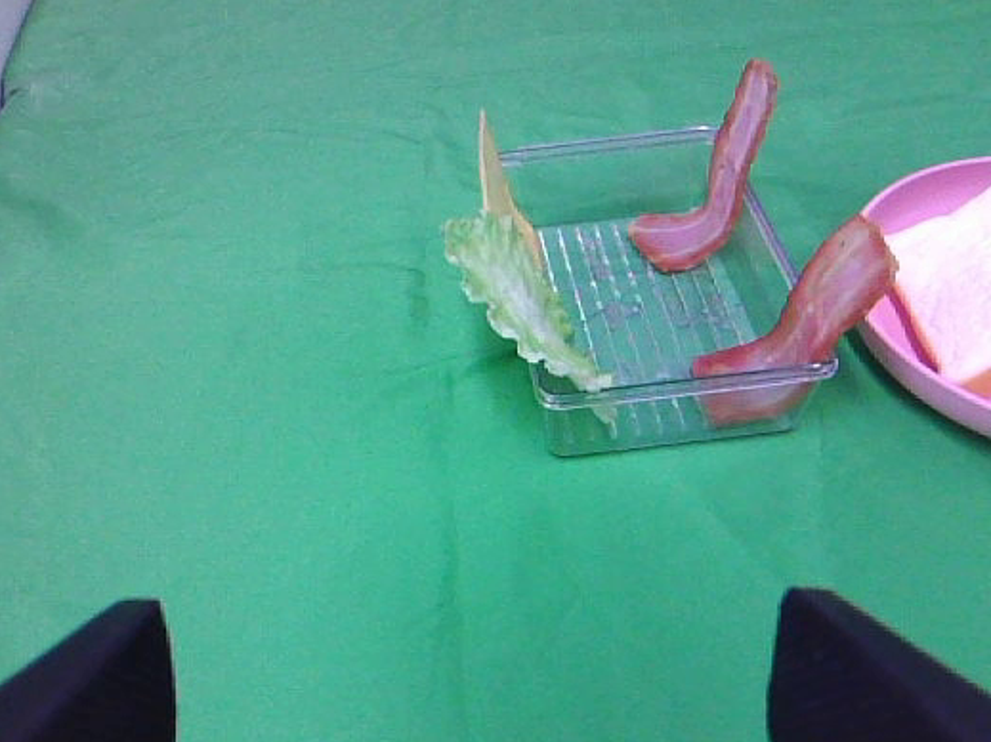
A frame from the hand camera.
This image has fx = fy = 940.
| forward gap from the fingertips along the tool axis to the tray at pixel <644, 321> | 38.5 centimetres |
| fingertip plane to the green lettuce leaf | 32.7 centimetres |
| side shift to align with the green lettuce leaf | Right by 1.3 centimetres |
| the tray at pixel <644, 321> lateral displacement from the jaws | Right by 10.0 centimetres |
